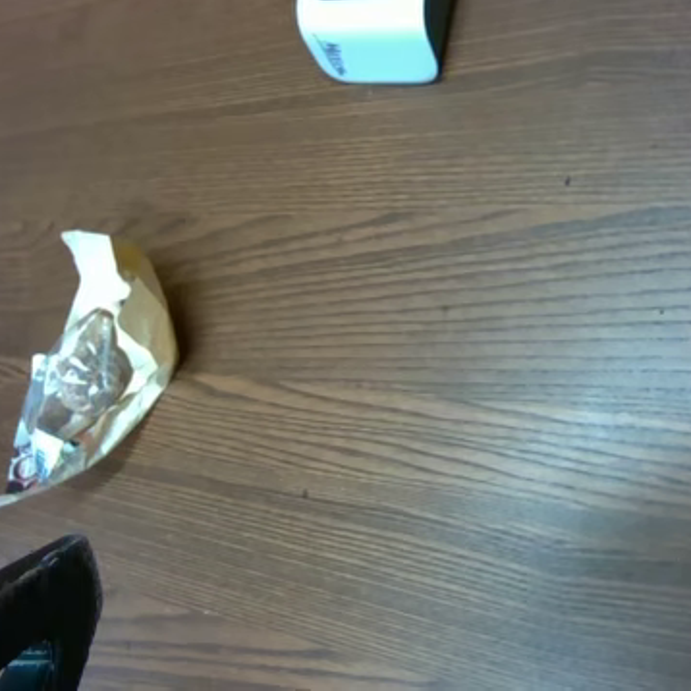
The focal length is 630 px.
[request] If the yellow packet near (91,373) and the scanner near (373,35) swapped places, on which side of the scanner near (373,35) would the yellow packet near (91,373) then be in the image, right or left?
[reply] right
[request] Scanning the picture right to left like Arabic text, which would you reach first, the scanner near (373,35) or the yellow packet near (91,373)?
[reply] the scanner
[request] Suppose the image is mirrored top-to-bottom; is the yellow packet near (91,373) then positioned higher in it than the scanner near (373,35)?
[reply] yes
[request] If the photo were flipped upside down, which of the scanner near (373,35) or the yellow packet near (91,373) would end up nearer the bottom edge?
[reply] the scanner
